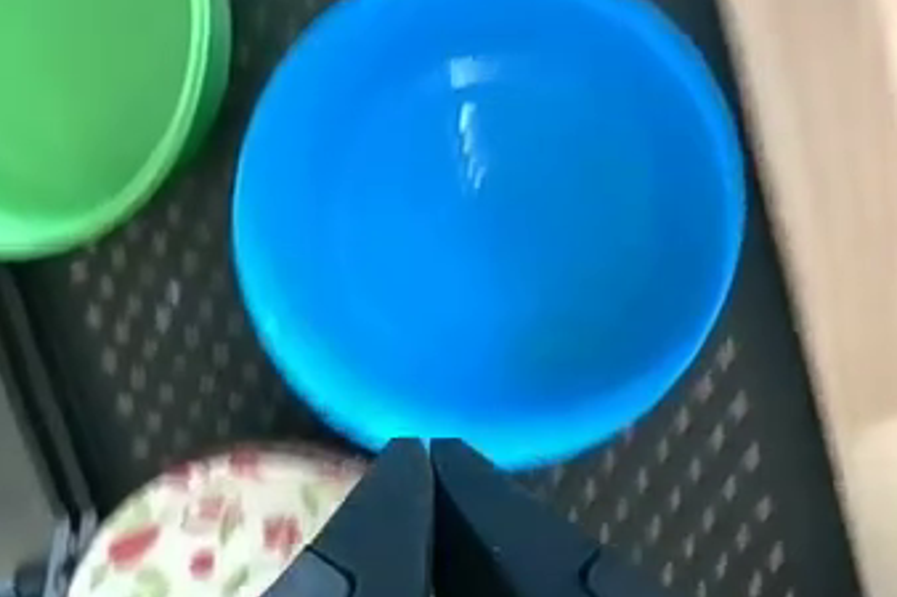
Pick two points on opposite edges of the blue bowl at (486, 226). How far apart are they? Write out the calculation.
Actual size ≈ 11.8 cm
Opposite edges: (241, 168), (740, 242)
Apparent size = √((740 − 241)² + (242 − 168)²) = 504 px
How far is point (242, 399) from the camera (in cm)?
28.7
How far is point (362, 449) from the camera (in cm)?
27.9
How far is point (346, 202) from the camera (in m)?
0.250
